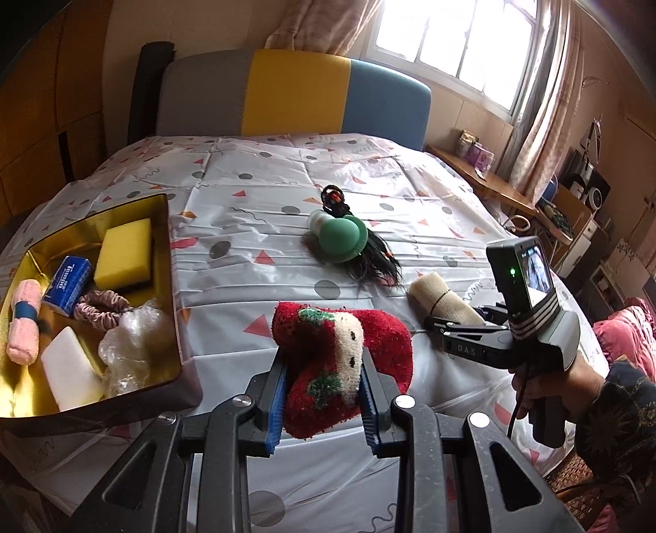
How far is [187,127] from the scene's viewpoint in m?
0.730

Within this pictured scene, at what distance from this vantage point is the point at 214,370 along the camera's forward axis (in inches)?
7.62

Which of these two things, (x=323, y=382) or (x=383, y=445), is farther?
(x=323, y=382)

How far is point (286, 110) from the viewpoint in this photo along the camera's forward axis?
2.516 ft

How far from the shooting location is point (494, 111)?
1.027 m

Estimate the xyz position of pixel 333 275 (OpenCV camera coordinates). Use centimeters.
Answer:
(1.3, -1.3, 30.7)

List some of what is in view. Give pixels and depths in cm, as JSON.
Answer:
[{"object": "sheet", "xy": [287, 197], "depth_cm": 42.4}]

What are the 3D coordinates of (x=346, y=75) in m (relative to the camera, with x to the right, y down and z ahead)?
(0.091, -0.802, 0.709)

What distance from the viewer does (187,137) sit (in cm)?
61.2

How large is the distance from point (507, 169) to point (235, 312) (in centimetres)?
190.4

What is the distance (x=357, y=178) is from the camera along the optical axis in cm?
56.5

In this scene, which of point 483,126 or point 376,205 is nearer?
point 376,205

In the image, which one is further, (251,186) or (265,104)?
(265,104)

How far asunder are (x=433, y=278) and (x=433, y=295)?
0.025 metres

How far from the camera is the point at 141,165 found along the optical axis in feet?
1.432

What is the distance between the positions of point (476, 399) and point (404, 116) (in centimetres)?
103.3

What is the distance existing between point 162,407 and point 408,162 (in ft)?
2.382

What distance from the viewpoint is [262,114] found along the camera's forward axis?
0.760 meters
